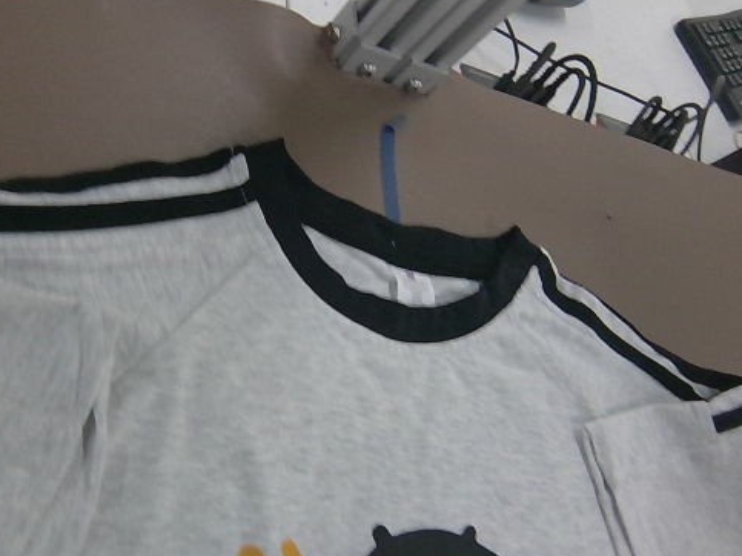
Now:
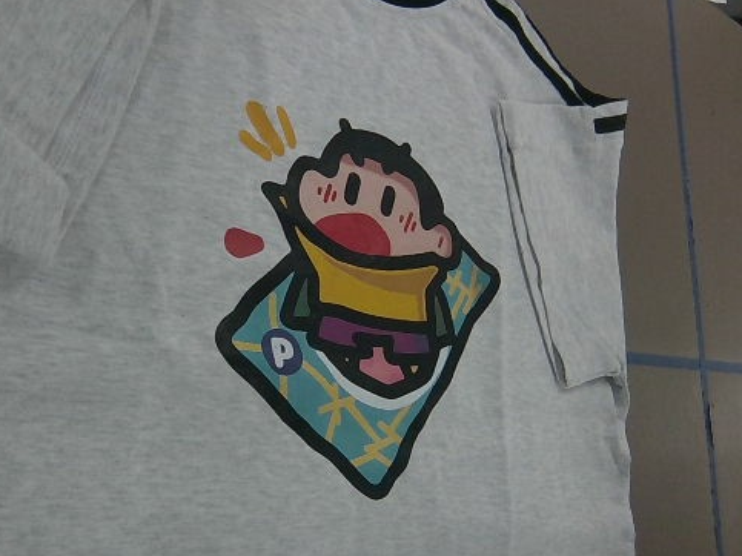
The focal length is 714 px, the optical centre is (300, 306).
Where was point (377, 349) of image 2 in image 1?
out of view
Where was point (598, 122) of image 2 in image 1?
[718, 419]
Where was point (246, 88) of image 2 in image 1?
[237, 529]
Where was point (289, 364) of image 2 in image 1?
out of view
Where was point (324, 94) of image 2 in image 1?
[349, 497]
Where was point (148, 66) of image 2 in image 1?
[91, 553]
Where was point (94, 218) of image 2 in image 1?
out of view
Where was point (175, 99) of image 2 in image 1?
out of view
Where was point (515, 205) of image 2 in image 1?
out of view
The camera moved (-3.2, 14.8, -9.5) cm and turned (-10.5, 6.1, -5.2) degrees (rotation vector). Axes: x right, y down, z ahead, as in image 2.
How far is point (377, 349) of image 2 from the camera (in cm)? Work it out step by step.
Same point in image 1: out of view, so can't triangulate
Depth: about 41.1 cm
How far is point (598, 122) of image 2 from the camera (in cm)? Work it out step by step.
Same point in image 1: (718, 419)
Lens distortion: small
Corrected for the turn = (718, 419) rotated by (10.5, -6.1, 5.2) degrees = (611, 316)
Parallax in y = 316 - 122 = 194 px
Pixels from centre = 316 - 306 = 10 px
Depth = (focal length * move down - pixels from centre * move ahead) / parallax = (714 * 14.8 - 10 * (-9.5)) / 194 = (10567.2 - (-95)) / 194 = 10662.2 / 194 = 55.0 cm
